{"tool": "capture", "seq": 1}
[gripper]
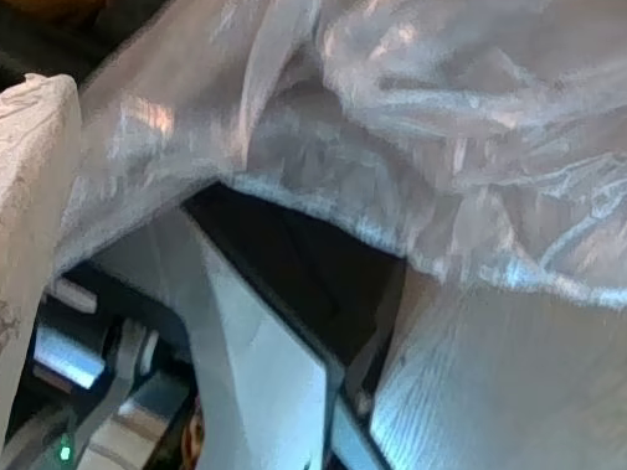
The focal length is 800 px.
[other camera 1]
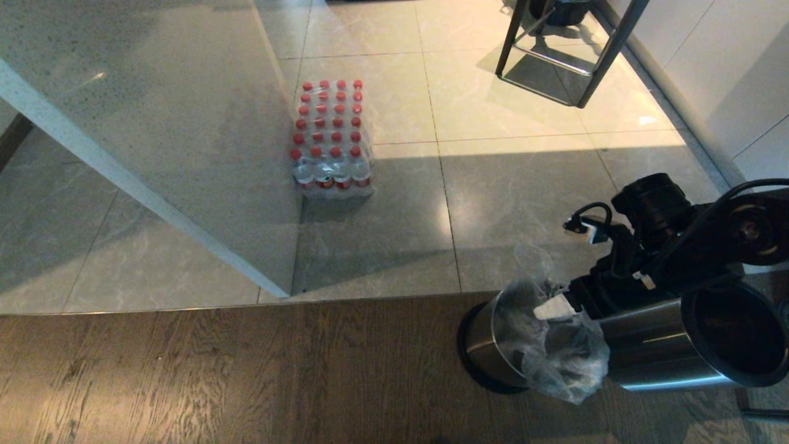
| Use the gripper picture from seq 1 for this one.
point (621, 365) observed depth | 28.9 inches. |
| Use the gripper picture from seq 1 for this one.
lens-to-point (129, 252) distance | 18.3 inches. |
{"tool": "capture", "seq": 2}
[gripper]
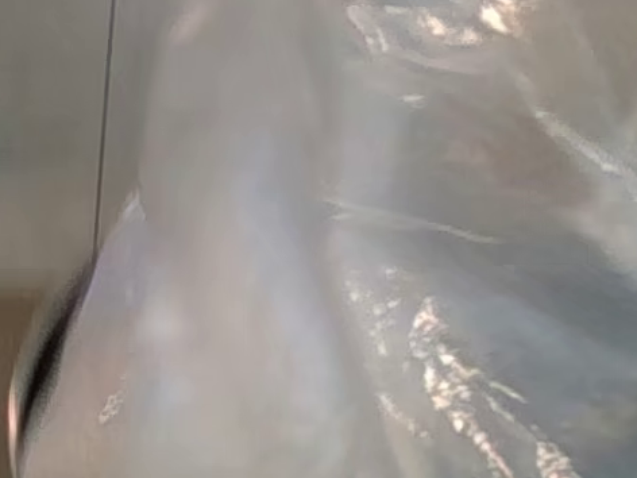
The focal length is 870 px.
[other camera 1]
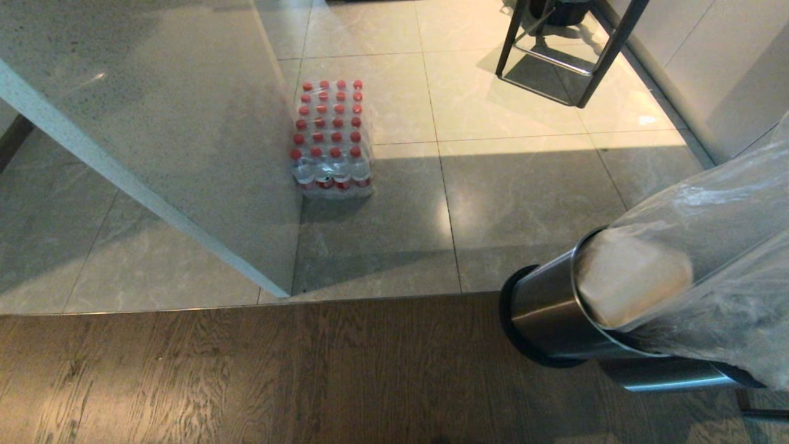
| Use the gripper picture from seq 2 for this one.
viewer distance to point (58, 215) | 32.0 inches. |
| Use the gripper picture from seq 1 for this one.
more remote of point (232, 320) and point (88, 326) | Point (88, 326). |
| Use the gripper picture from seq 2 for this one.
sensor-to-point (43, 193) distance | 32.1 inches. |
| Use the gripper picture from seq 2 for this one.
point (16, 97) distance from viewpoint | 32.9 inches. |
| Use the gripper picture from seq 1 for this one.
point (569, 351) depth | 29.6 inches. |
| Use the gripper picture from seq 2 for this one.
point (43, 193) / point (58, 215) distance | 1.0 inches. |
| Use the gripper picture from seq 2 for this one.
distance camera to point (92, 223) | 31.1 inches. |
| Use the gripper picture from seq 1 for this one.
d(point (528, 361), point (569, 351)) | 1.8 inches. |
